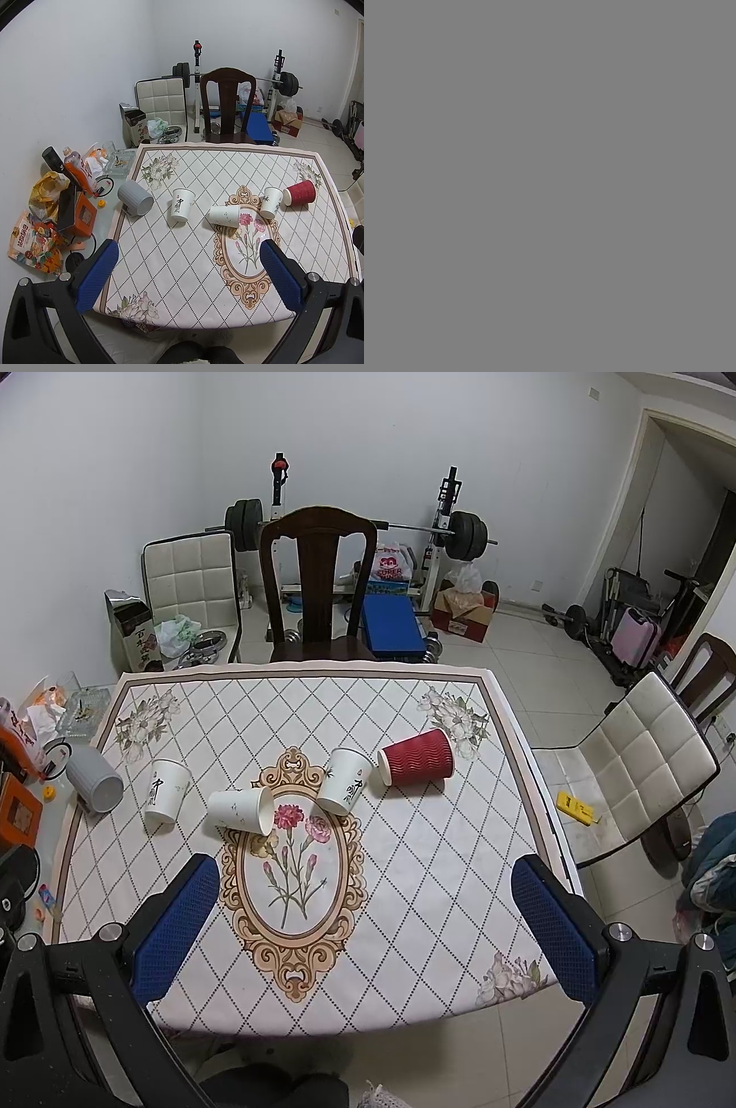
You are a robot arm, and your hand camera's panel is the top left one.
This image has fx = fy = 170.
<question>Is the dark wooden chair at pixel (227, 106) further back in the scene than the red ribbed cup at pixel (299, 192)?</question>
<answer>yes</answer>
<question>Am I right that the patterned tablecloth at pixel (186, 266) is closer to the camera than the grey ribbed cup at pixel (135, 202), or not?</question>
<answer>yes</answer>
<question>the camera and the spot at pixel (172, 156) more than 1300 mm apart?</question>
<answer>no</answer>
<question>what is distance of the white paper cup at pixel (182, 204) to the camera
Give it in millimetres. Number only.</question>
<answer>508</answer>
